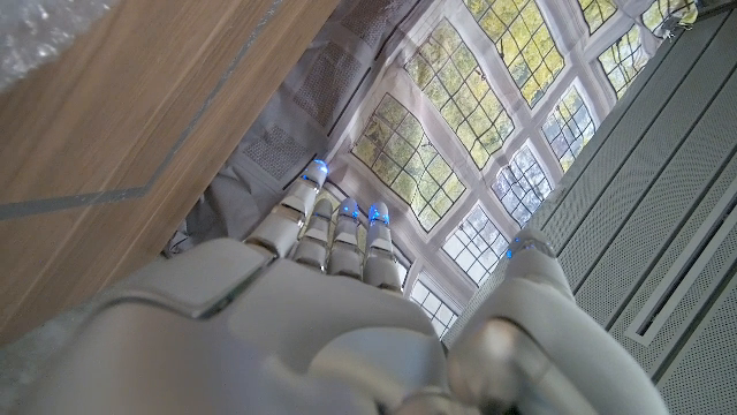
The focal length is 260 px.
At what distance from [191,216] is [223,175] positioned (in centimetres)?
12.3

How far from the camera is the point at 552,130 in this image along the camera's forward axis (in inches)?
30.83

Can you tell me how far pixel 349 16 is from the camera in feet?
2.03

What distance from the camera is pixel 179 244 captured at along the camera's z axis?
637 millimetres

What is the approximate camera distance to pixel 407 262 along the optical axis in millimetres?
718

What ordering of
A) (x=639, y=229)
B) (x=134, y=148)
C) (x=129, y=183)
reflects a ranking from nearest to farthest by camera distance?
(x=134, y=148)
(x=129, y=183)
(x=639, y=229)

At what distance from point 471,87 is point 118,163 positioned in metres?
0.72

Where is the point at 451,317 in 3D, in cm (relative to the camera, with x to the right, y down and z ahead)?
(26.2, 31.1, 85.2)

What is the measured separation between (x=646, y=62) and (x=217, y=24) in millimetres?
1237

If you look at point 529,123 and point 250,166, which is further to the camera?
point 529,123

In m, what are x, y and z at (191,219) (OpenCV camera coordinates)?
(-0.451, 0.007, 0.635)

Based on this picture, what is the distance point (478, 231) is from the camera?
78.8 cm

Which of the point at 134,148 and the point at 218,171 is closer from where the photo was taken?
the point at 134,148

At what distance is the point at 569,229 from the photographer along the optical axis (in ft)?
4.96

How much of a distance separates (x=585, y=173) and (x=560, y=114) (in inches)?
46.52

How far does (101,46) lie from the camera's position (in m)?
0.20

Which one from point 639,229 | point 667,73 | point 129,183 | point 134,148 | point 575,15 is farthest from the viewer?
point 667,73

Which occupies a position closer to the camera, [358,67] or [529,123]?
[358,67]

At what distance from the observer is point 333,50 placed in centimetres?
62.0

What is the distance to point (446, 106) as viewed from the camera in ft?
2.17

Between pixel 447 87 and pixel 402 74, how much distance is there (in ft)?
0.40

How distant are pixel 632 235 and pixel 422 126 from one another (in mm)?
1342

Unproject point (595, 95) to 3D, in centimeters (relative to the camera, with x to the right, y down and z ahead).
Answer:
(70.1, -35.3, 80.6)
